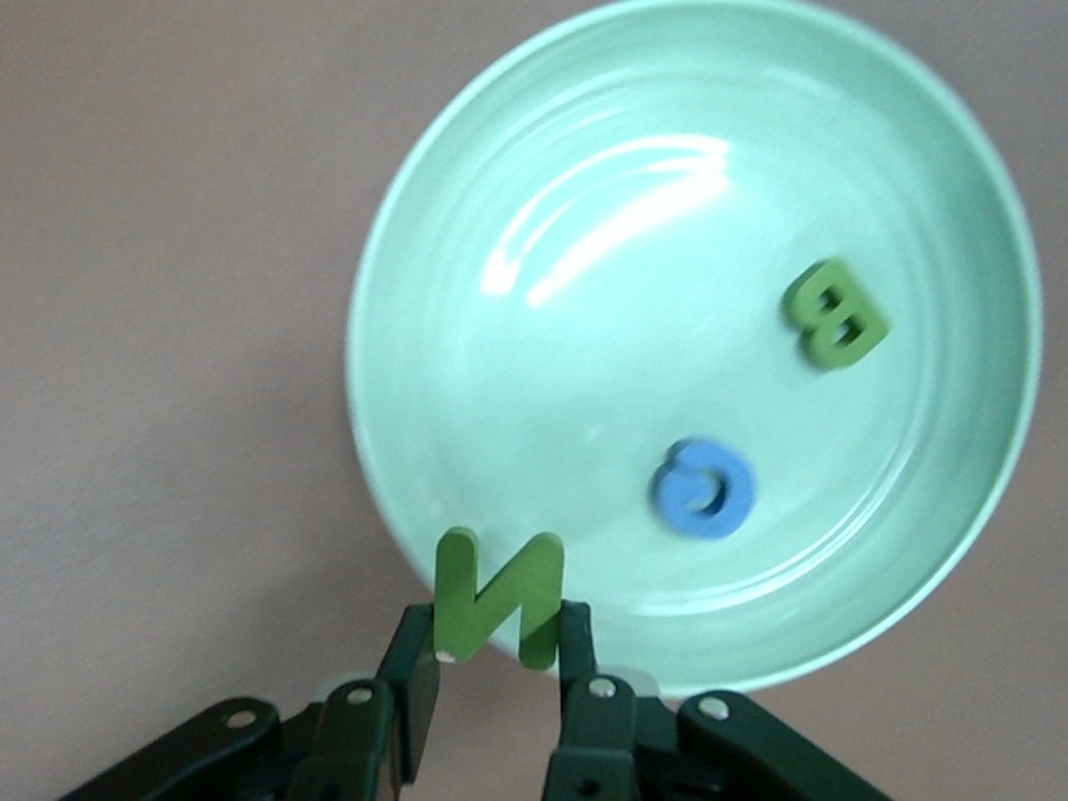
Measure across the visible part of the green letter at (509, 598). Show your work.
Actual size ≈ 2.9 cm
Edges: (435, 593), (562, 603)
Apparent size = √((562 - 435)² + (603 - 593)²) = 127 px
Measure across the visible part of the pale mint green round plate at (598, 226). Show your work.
Actual size ≈ 19.3 cm
Edges: (392, 184), (1009, 476)
Apparent size = √((1009 - 392)² + (476 - 184)²) = 683 px
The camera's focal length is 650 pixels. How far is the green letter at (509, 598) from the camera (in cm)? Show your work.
Depth = focal length × actual size / apparent size = 650 × 2.9 / 127 = 14.8 cm
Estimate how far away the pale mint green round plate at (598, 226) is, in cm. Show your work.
Depth = focal length × actual size / apparent size = 650 × 19.3 / 683 = 18.4 cm
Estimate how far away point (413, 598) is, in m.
0.208
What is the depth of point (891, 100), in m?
0.177
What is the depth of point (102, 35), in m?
0.182
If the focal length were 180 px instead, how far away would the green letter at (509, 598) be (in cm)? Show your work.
Depth = focal length × actual size / apparent size = 180 × 2.9 / 127 = 4.1 cm
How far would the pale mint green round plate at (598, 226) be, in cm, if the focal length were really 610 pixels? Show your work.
Depth = focal length × actual size / apparent size = 610 × 19.3 / 683 = 17.2 cm
